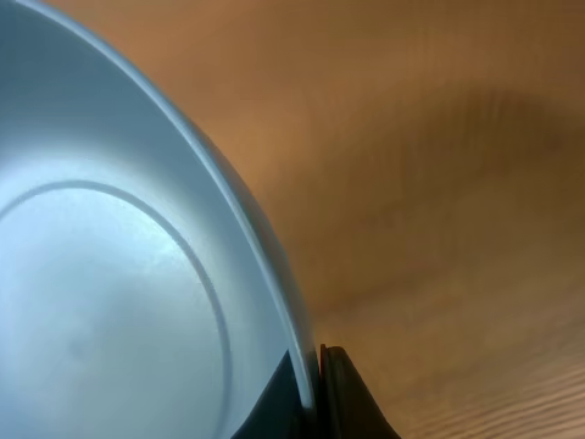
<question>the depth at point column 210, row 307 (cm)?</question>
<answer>13.0 cm</answer>
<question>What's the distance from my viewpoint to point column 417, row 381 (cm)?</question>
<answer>22.4 cm</answer>
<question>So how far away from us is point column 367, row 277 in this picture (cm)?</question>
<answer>24.6 cm</answer>
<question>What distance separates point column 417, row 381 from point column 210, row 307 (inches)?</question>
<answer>6.0 in</answer>
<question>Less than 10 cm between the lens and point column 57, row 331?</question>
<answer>No</answer>
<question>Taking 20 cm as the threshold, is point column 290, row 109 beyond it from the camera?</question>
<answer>Yes</answer>
